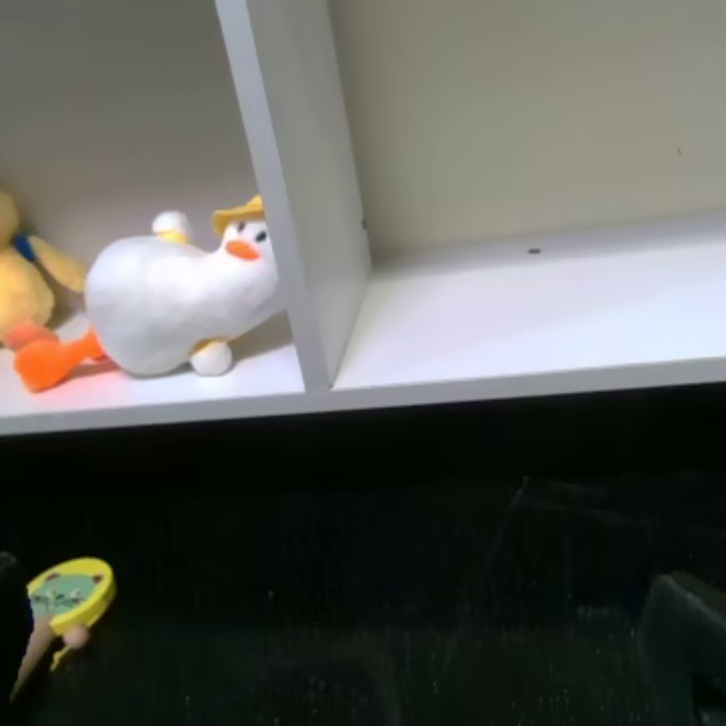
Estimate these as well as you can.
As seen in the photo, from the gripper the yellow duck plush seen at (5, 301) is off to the left.
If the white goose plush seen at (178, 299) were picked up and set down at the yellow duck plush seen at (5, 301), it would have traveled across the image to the left.
